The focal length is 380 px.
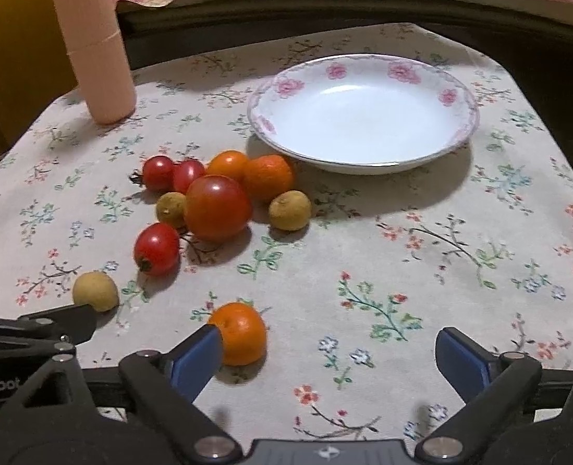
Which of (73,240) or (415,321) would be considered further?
(73,240)

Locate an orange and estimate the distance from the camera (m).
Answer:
[239,334], 0.186 m

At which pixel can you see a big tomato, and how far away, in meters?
[218, 207], 0.236 meters

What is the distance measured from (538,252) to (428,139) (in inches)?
5.08

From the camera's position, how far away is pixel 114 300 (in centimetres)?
22.5

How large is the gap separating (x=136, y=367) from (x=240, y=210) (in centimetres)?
16.2

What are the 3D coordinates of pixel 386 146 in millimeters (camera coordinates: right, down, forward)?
(79, -69, 297)

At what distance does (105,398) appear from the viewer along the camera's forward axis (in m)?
0.083

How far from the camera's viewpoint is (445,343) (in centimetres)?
11.9

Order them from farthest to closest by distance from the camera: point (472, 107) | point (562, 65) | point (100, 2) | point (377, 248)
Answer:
point (562, 65)
point (100, 2)
point (472, 107)
point (377, 248)

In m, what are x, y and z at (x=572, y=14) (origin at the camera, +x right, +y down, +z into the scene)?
(0.351, -0.283, 0.333)

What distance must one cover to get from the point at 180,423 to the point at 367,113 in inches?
12.44

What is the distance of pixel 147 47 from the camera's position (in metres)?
0.447

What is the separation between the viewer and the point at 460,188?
10.39 inches

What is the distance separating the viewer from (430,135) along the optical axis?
0.296m

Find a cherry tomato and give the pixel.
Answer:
(156, 249)

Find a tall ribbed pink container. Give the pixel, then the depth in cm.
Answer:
[93,37], 32.2 cm

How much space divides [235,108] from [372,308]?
0.857ft

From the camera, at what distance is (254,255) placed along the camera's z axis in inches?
9.76

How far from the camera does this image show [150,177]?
0.952 ft

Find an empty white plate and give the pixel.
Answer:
[450,94]

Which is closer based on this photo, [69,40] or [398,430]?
[398,430]

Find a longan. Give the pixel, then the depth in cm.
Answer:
(95, 290), 21.6 cm
